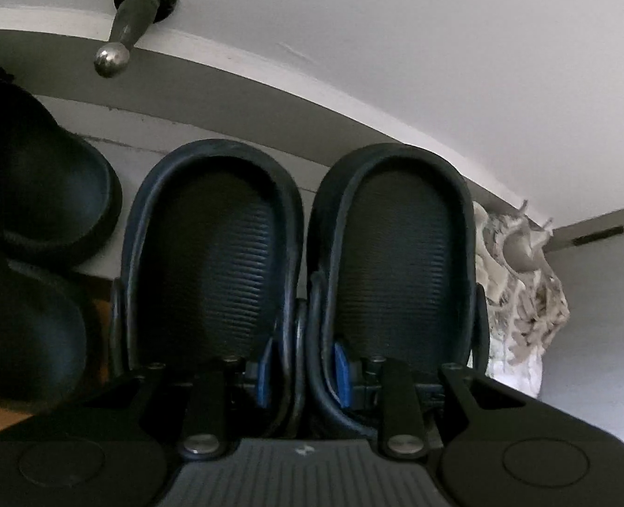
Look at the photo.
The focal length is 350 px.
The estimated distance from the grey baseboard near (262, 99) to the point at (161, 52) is 8.8 centimetres.
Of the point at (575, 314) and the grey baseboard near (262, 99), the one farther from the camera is the point at (575, 314).
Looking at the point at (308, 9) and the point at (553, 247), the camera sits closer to the point at (308, 9).
